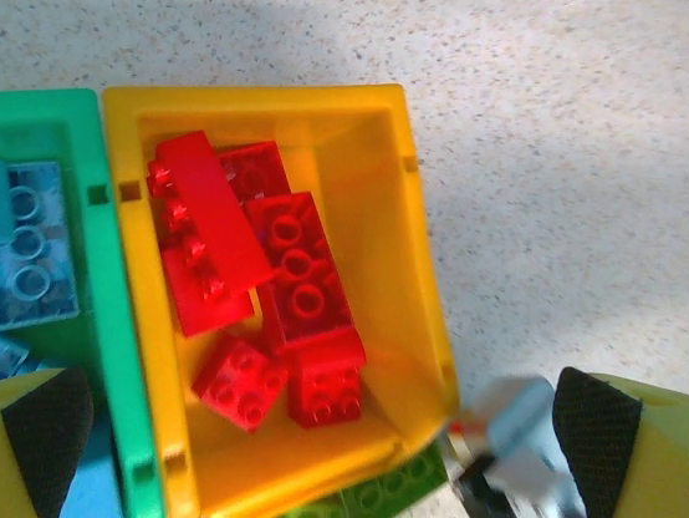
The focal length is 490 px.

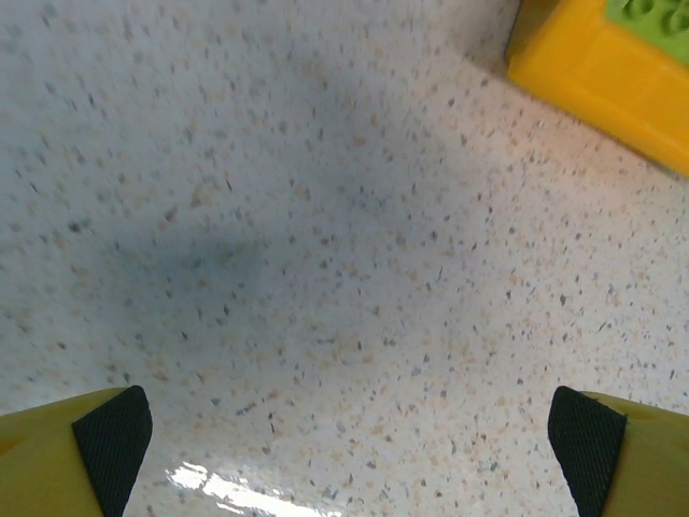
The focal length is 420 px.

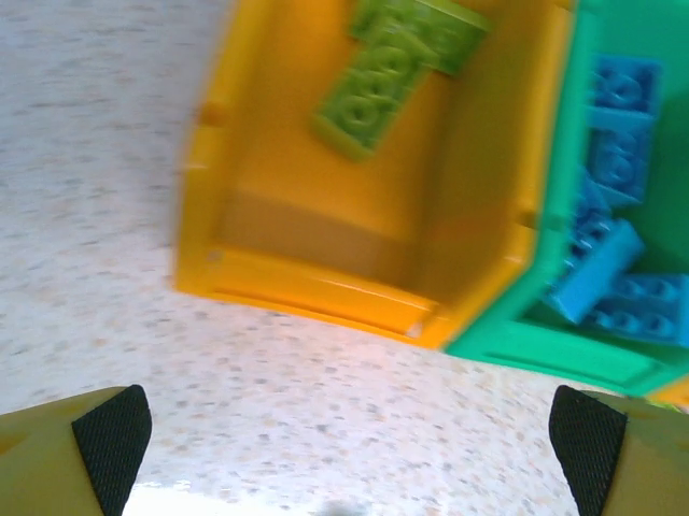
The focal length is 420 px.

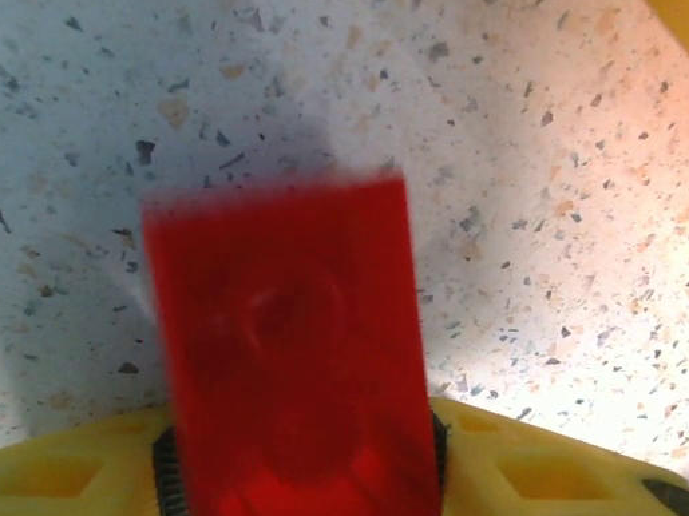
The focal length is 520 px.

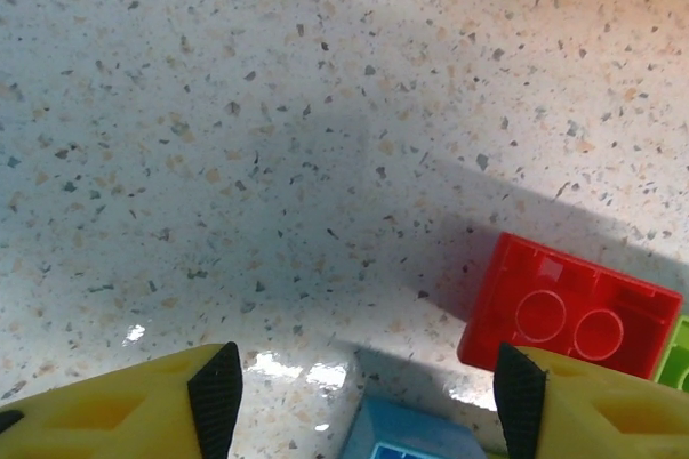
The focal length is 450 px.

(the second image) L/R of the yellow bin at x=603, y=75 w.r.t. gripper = right
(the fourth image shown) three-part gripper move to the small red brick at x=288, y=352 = left 0 cm, up 3 cm, back 2 cm
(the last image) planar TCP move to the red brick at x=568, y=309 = right 5 cm, up 0 cm
